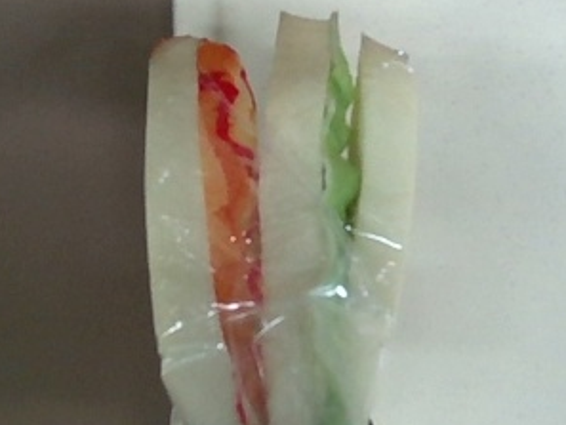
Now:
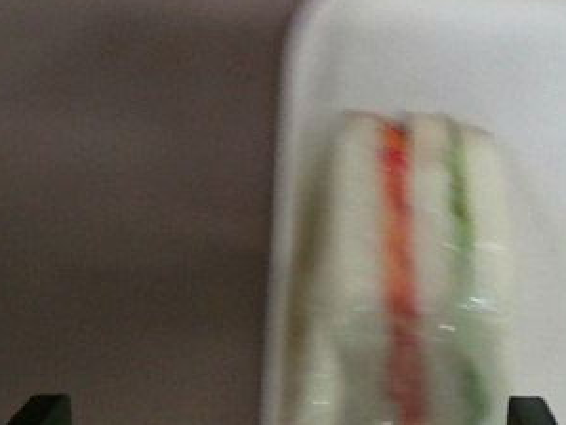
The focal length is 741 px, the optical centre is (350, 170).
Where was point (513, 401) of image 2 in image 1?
on the gripper
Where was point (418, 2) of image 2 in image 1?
out of view
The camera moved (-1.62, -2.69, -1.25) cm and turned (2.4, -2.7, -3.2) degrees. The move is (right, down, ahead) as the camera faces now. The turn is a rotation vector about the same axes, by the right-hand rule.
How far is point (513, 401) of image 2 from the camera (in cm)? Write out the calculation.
In image 1: it moves with the camera, so can't triangulate
Depth by eye: about 14.1 cm
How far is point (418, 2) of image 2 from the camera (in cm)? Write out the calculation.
In image 1: out of view, so can't triangulate
Depth by eye: about 22.2 cm
